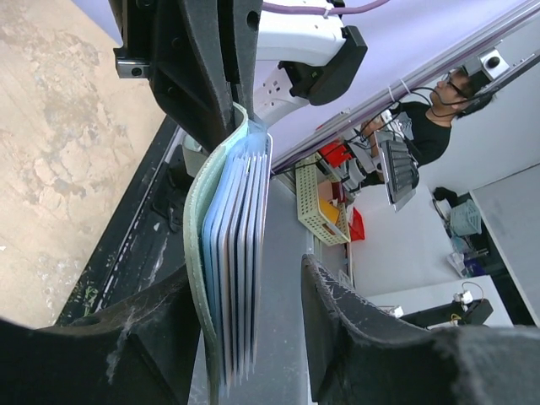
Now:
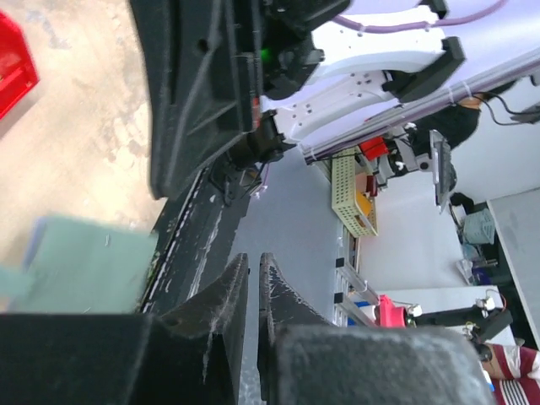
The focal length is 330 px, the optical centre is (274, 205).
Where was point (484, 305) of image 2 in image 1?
[461, 299]
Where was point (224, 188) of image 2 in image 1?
[169, 215]
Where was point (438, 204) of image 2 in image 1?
[393, 203]
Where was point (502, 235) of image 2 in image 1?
[489, 224]
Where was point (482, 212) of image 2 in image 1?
[465, 203]
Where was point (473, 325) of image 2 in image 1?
[459, 319]
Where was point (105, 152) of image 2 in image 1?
[26, 194]
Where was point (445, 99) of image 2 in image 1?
[386, 98]
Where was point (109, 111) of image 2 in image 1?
[28, 153]
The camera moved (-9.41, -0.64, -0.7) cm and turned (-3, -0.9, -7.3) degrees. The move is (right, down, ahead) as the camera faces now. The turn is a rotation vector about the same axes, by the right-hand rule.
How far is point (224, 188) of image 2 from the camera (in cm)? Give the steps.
Same point in image 1: (169, 215)
Lens distortion: small
Without the rotation = (169, 215) rotated by (3, 0.9, 7.3) degrees = (175, 185)
Shift in x = 175 − 224 = -49 px
Pixels from centre = 175 − 274 = -99 px
Depth = (focal length × move right − pixels from centre × move ahead) ÷ shift = (330 × (-9.41) − (-99) × (-0.7)) ÷ (-49) = (-3105.3 − 69.3) ÷ (-49) = -3174.6 ÷ (-49) = 64.8 cm
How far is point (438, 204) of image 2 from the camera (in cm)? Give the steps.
Same point in image 1: (393, 203)
Lens distortion: small
Without the rotation = (393, 203) rotated by (3, 0.9, 7.3) degrees = (399, 201)
Shift in x = 399 − 438 = -39 px
Pixels from centre = 399 − 274 = 125 px
Depth = (focal length × move right − pixels from centre × move ahead) ÷ shift = (330 × (-9.41) − 125 × (-0.7)) ÷ (-39) = (-3105.3 − (-87.5)) ÷ (-39) = -3017.8 ÷ (-39) = 77.4 cm
